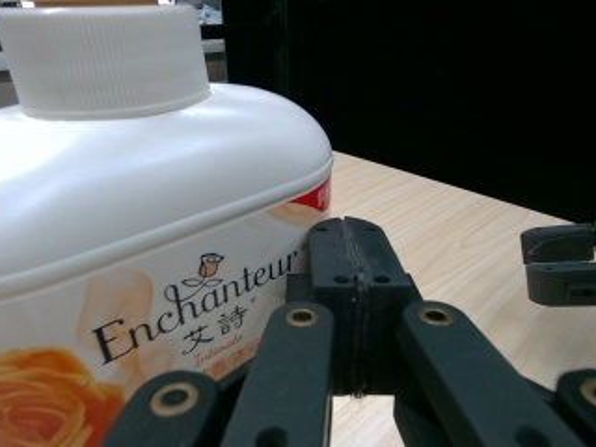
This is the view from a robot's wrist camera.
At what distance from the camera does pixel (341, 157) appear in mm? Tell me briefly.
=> 611 millimetres or so.
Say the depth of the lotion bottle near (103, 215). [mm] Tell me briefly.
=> The lotion bottle near (103, 215) sits about 77 millimetres away.
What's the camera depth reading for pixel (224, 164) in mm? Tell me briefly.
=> 92 millimetres.
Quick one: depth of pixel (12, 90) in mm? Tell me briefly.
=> Close to 1318 millimetres.
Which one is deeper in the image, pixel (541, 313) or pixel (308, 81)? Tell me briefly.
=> My answer is pixel (308, 81).
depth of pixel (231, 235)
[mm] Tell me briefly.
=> The camera is 99 millimetres from pixel (231, 235).
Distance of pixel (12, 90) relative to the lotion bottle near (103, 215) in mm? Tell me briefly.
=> approx 1580 millimetres
